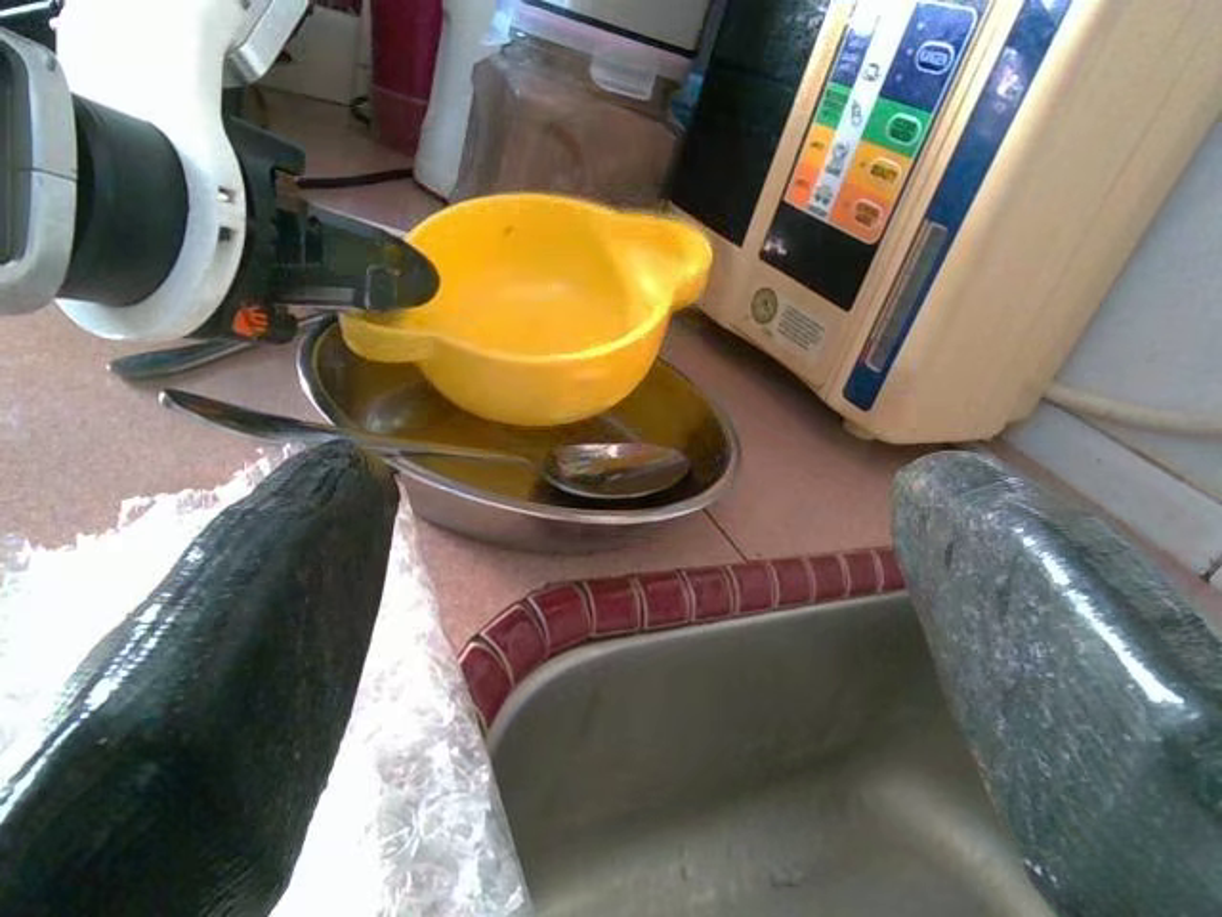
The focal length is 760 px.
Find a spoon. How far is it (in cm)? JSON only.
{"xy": [587, 469], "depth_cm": 25.9}
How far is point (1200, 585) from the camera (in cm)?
38.3
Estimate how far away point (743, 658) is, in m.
0.289
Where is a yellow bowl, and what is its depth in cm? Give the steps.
Position in the image: (541, 329)
Endpoints: (412, 232), (655, 358)
Size in pixels = √((655 − 412)² + (358 − 232)²) = 274 px
Actual size ≈ 11.0 cm
Distance from the camera = focal length × actual size ÷ size in pixels = 760 × 11.0 ÷ 274 = 30.5 cm
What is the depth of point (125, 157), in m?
0.172
